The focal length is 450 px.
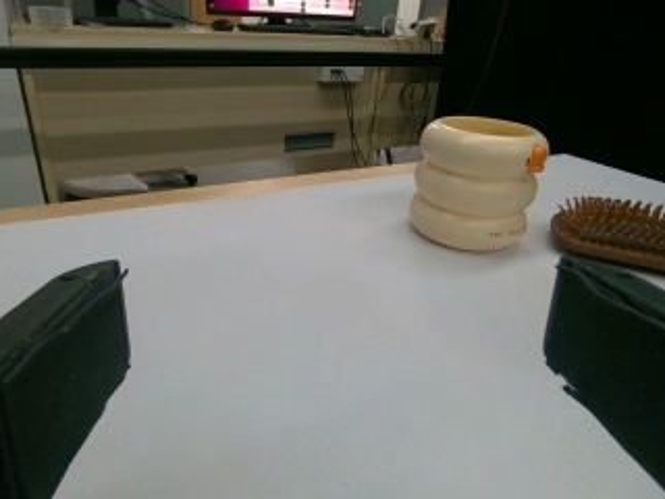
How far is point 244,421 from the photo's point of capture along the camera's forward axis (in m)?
0.21

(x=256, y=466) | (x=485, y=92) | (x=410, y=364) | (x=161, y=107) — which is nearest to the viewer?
(x=256, y=466)

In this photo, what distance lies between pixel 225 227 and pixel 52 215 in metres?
0.19

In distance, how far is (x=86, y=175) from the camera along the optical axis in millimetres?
1338

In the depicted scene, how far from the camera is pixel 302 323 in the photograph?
28.8cm

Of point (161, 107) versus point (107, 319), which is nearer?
point (107, 319)

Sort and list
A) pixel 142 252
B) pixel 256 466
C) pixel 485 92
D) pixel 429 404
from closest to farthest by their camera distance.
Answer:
pixel 256 466 → pixel 429 404 → pixel 142 252 → pixel 485 92

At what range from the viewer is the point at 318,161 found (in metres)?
1.76

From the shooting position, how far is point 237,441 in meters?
0.20

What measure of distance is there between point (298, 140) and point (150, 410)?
1532 millimetres

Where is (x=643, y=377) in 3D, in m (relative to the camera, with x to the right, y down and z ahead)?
(0.049, 0.020, 0.077)

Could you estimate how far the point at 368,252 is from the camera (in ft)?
1.27

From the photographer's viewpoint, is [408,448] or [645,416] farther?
[408,448]

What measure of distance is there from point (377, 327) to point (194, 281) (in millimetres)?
134

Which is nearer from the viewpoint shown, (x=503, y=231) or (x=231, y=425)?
(x=231, y=425)

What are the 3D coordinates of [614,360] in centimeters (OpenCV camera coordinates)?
(4.8, 1.9, 8.2)

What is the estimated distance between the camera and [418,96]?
6.051 feet

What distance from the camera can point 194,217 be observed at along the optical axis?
1.381 feet

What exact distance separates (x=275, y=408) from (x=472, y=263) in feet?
0.75

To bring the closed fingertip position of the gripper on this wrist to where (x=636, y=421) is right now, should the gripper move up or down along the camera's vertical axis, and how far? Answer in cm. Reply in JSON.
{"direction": "down", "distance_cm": 2.1}

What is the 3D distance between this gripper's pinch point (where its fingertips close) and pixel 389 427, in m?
0.14

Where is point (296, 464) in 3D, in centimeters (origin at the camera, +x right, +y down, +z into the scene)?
(-1.6, 9.4, 19.6)

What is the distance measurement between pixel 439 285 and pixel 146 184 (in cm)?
187.0

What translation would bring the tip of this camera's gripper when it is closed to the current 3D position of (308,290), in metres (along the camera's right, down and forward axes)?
(-0.016, 0.022, 0.211)

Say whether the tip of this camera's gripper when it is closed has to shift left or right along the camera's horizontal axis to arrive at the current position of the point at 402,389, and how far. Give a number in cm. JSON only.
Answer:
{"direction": "right", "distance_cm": 3.8}

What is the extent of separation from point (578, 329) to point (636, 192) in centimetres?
61.0

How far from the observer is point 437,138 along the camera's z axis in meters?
0.38
